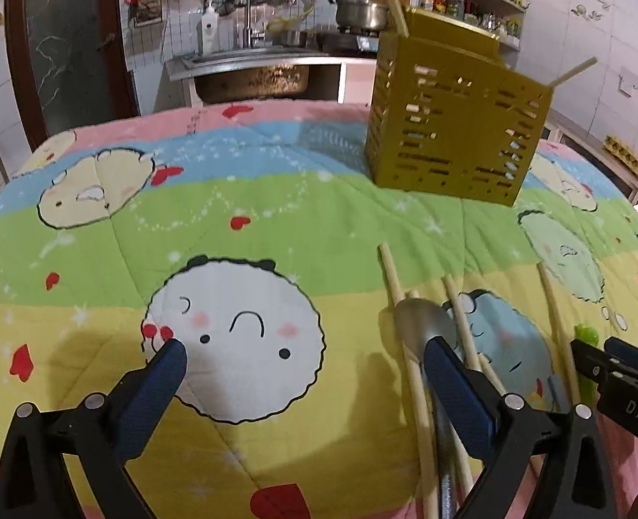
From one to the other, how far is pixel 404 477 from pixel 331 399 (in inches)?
1.97

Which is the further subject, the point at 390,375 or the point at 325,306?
the point at 325,306

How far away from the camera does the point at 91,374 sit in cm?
10.5

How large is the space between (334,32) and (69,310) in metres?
1.441

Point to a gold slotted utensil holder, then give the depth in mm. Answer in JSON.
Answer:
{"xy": [454, 125], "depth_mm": 196}

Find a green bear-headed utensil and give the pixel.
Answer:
(585, 337)

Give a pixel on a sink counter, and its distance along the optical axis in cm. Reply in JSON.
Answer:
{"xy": [257, 59], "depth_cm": 76.6}

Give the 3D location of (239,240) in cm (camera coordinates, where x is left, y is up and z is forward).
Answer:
(5.0, 1.2, 18.0)

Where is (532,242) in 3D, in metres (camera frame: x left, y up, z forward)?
(-0.186, 0.015, 0.202)

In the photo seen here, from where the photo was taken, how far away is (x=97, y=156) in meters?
0.251

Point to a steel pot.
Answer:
(360,10)

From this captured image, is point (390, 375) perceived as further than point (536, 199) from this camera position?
No

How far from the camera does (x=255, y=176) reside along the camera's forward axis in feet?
0.748

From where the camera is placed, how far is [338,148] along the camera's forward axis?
0.269 metres

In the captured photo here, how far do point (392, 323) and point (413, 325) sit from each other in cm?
1.2

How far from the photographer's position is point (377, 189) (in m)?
0.231

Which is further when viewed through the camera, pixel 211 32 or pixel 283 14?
pixel 283 14

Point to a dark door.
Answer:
[64, 45]

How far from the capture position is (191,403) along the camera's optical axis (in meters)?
0.109

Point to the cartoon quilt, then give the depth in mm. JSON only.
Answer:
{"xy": [219, 224], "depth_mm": 189}

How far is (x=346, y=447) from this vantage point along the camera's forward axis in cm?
10.3

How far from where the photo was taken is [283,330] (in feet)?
0.463

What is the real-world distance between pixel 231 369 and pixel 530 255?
0.752 feet
